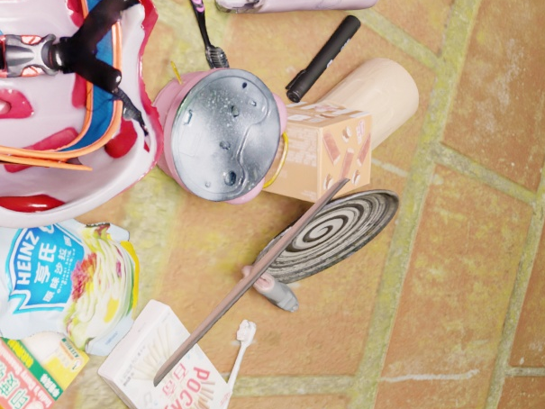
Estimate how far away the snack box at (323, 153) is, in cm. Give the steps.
Edges: (267, 175), (371, 175)
Physical span across the line of sight ≈ 10.6 cm
Apparent span = 371 - 267 = 104 px
Focal length ≈ 830 px
Distance = focal length * physical span / apparent span = 830 * 10.6 / 104 = 84.6 cm
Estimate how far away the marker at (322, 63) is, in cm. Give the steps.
Edges: (356, 17), (289, 99)
Physical span across the line of sight ≈ 11.6 cm
Apparent span = sqrt((356 - 289)^2 + (99 - 17)^2) = 106 px
Distance = focal length * physical span / apparent span = 830 * 11.6 / 106 = 90.8 cm
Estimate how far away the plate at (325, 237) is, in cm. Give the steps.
Edges: (279, 281), (386, 190)
Physical span across the line of sight ≈ 15.0 cm
Apparent span = sqrt((386 - 279)^2 + (281 - 190)^2) = 140 px
Distance = focal length * physical span / apparent span = 830 * 15.0 / 140 = 88.9 cm
